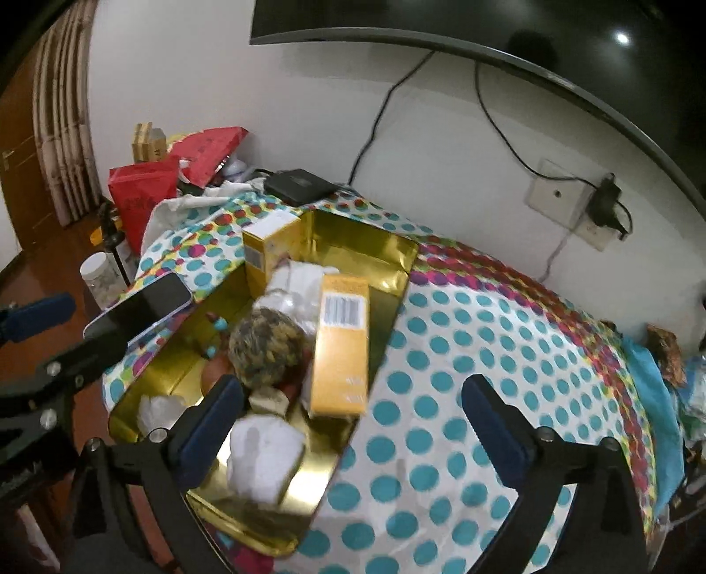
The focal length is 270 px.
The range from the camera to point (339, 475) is 7.1 inches.
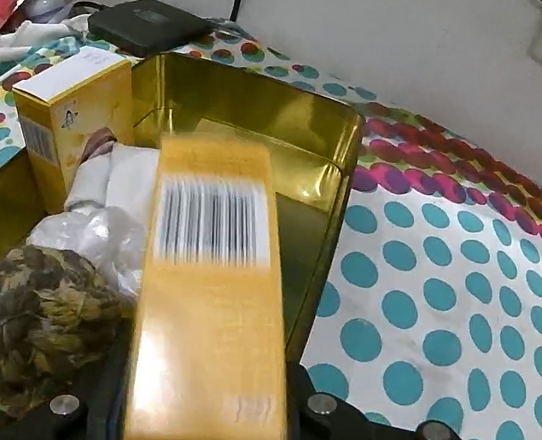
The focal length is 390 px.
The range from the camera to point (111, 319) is 4.0 inches.
